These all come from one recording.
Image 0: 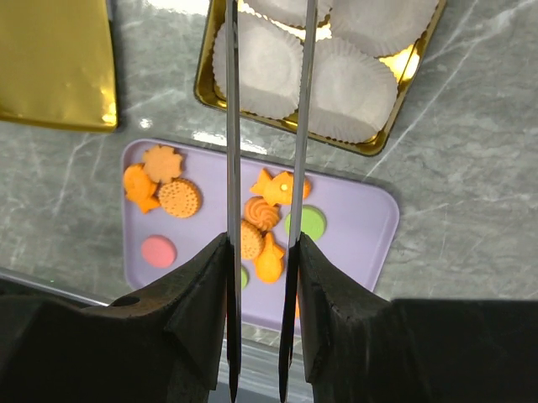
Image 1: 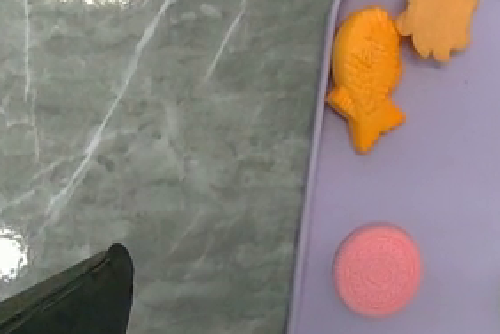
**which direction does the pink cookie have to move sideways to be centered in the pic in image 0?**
right

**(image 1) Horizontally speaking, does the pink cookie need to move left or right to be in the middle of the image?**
left

